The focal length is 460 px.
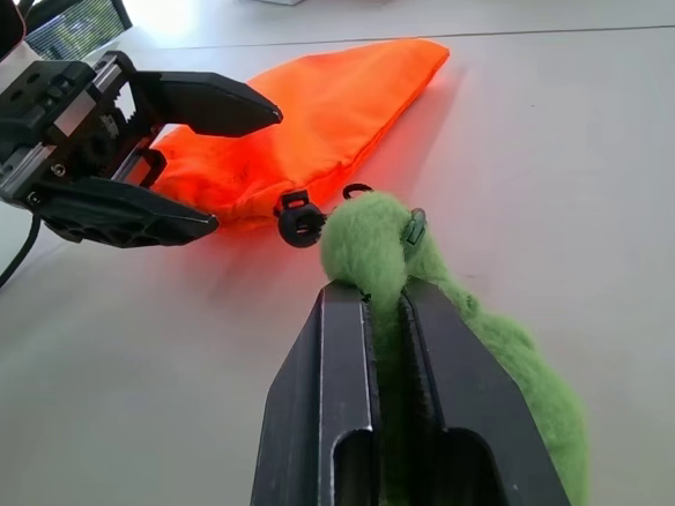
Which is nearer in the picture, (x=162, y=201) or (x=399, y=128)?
(x=162, y=201)

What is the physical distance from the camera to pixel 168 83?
0.202m

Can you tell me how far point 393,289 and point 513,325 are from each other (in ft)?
0.103

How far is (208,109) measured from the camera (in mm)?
210

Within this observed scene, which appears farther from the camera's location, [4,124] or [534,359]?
[4,124]

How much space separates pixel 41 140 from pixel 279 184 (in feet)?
0.314

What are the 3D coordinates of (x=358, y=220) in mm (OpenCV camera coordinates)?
(4, -7, 93)

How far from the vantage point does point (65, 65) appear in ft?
0.599

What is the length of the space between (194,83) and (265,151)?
50 mm

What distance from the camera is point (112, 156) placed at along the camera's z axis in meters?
0.206

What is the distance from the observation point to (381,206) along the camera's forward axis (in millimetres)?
95

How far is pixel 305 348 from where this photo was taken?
0.071 m

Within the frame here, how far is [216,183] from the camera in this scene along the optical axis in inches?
9.08

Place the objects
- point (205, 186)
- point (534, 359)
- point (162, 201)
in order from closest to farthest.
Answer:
point (534, 359) < point (162, 201) < point (205, 186)

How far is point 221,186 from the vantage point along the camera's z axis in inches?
9.06

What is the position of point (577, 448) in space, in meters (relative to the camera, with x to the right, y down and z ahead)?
(0.044, 0.036, 0.083)

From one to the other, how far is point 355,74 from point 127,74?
0.433 feet

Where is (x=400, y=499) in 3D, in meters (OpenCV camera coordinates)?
(0.010, 0.038, 0.071)

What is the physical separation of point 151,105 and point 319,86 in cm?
10.8

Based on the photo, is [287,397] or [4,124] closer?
[287,397]

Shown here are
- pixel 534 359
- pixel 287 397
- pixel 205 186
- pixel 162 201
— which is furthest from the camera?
pixel 205 186

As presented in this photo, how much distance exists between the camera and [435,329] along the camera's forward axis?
0.235 feet

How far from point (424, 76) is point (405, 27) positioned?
12.7 cm
